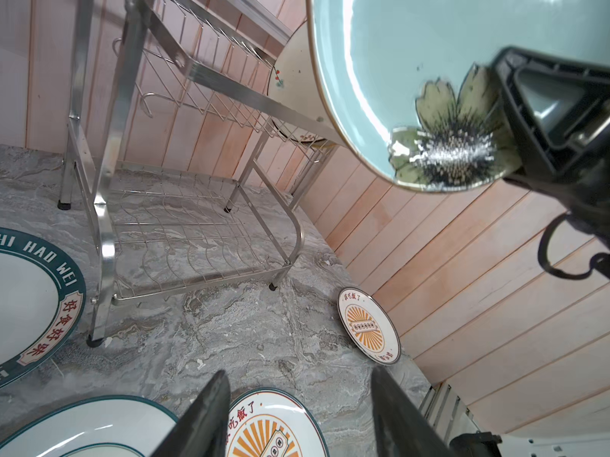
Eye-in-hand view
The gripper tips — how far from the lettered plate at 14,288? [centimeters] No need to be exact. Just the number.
39
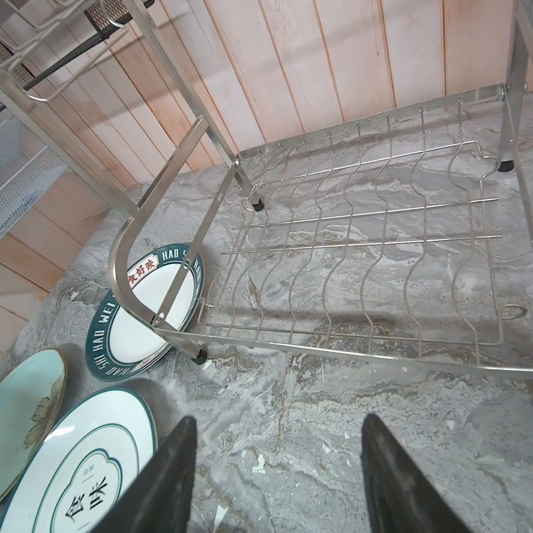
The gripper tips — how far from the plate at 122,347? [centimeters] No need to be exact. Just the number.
40
